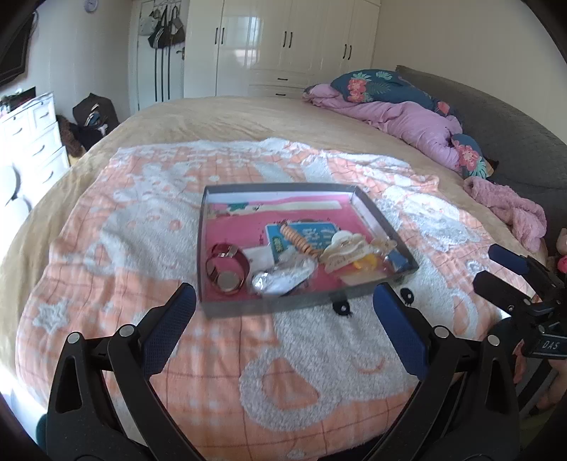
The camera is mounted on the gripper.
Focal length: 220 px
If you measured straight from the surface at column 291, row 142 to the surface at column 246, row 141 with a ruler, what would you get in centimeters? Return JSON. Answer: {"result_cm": 14.5}
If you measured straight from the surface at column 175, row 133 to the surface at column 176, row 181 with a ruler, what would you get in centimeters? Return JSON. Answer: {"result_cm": 39.6}
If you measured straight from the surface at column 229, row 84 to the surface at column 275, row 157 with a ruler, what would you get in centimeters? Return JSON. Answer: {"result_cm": 227.8}
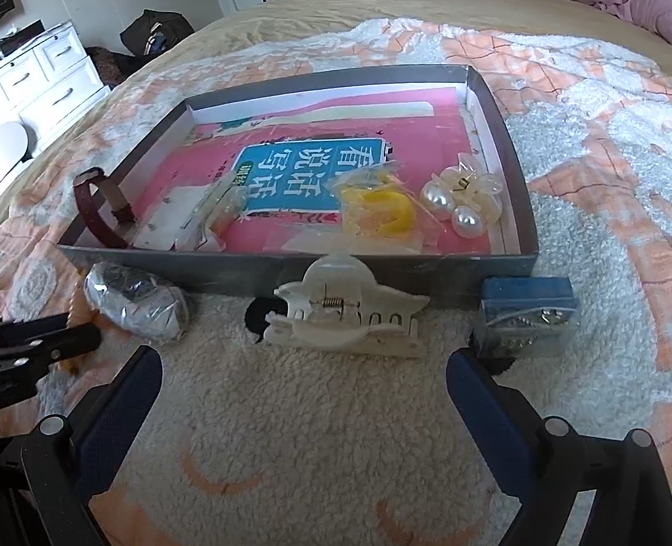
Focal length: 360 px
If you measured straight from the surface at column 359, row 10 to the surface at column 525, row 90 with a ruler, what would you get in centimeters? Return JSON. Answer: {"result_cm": 62.7}
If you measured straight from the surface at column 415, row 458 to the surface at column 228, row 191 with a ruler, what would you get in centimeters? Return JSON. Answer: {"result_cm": 19.3}
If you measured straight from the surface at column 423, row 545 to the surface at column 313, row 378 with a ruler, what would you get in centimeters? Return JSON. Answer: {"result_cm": 8.7}
